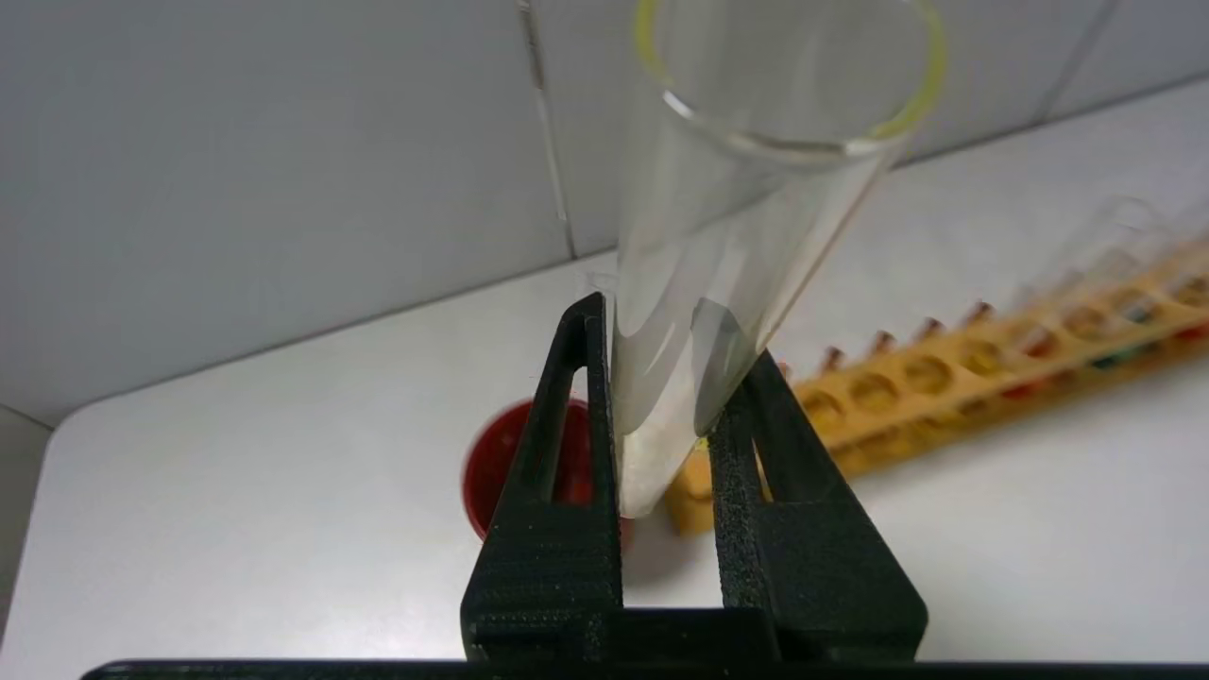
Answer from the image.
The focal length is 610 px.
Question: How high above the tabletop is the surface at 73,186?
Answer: 16.7 cm

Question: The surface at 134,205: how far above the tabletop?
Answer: 14.7 cm

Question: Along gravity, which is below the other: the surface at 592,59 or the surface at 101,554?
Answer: the surface at 101,554

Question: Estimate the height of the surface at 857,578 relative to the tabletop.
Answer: 28.5 cm

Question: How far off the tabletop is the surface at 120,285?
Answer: 9.7 cm

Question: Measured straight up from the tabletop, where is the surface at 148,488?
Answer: 0.0 cm

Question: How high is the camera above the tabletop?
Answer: 36.2 cm

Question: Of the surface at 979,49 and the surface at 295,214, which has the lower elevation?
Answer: the surface at 979,49

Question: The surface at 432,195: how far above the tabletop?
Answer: 9.7 cm

